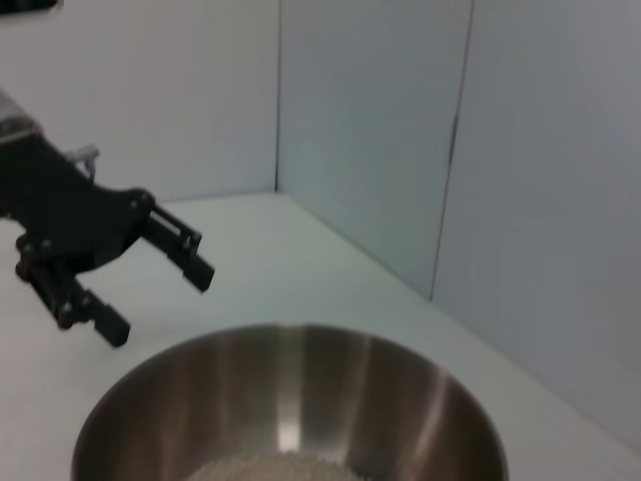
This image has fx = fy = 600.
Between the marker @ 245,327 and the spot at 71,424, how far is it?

no marker in this image

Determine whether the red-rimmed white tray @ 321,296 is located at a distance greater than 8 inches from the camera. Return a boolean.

red-rimmed white tray not found

